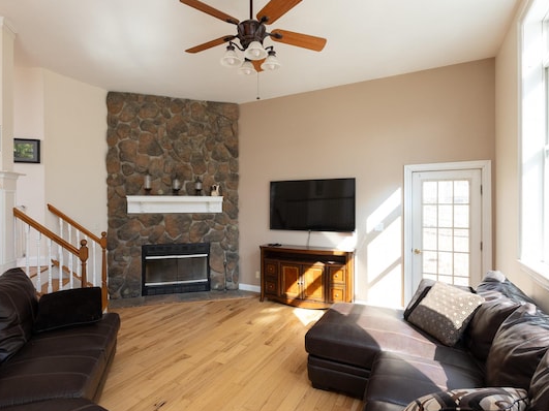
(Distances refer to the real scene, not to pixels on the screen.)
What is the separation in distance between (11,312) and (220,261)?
3141 mm

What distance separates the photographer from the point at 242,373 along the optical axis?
8.56 ft

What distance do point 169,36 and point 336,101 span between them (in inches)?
93.8

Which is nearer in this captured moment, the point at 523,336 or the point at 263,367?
the point at 523,336

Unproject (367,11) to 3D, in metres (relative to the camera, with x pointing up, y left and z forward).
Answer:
(1.75, -0.84, 2.65)

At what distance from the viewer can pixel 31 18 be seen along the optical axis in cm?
293

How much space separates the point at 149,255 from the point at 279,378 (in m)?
3.20

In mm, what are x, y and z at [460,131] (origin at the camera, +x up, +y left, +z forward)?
(913, -2303, 3593)

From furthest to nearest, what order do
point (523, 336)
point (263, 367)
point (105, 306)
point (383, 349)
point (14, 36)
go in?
1. point (105, 306)
2. point (14, 36)
3. point (263, 367)
4. point (383, 349)
5. point (523, 336)

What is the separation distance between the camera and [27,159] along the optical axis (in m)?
4.07

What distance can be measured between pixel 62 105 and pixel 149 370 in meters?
3.72

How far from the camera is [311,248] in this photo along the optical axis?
14.3 feet

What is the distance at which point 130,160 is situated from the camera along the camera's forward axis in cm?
483

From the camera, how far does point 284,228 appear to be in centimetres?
481

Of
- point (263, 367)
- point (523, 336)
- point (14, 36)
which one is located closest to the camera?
point (523, 336)

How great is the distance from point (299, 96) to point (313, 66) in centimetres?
95

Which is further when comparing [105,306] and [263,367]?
[105,306]

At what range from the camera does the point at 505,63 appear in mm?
2951

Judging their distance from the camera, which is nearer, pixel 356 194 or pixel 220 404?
pixel 220 404

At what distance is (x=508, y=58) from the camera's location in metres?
2.83

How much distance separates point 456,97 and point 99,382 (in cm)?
452

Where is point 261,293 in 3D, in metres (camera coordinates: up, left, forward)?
(-1.36, 0.20, 4.62)

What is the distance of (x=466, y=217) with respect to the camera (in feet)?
11.7
